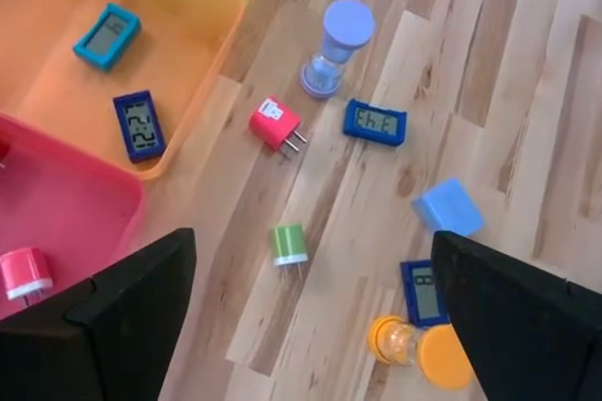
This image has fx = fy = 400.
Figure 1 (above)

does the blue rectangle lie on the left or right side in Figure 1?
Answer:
Left
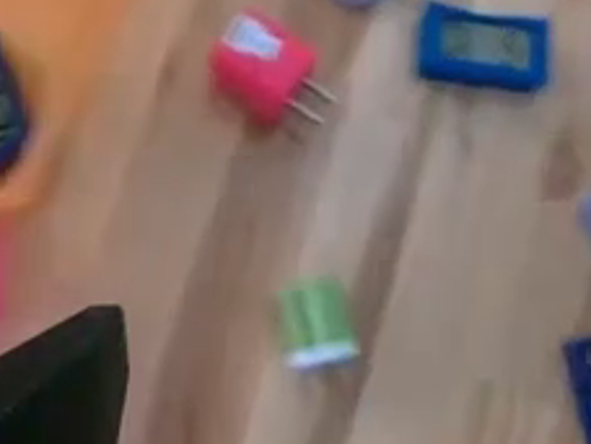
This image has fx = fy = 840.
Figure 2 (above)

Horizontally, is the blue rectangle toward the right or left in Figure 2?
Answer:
Right
